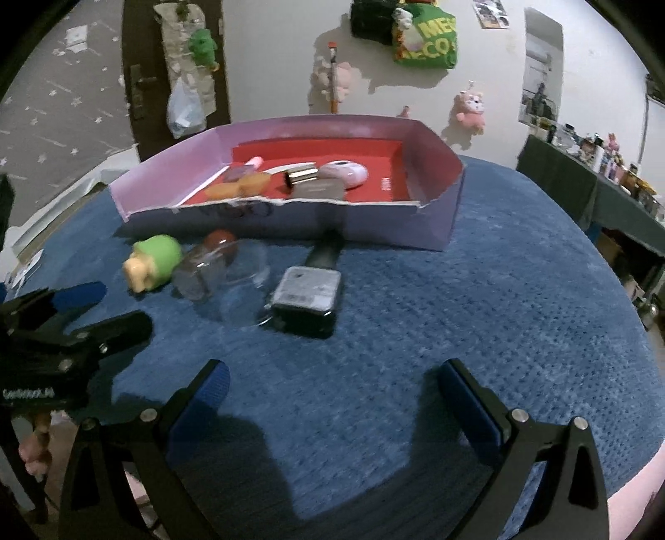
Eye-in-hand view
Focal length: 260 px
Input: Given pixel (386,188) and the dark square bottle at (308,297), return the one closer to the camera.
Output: The dark square bottle at (308,297).
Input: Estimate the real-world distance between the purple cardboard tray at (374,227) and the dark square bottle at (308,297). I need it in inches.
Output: Roughly 3.0 inches.
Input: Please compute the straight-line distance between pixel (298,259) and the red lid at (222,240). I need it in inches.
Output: Roughly 2.2 inches.
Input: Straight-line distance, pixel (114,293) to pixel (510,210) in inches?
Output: Roughly 16.2 inches.
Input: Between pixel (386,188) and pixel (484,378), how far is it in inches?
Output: Roughly 8.3 inches.
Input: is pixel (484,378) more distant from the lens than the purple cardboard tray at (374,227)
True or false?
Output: False.
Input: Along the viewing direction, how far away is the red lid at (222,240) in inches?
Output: Roughly 6.3 inches.
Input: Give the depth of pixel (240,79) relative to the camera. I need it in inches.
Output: Roughly 42.0 inches.
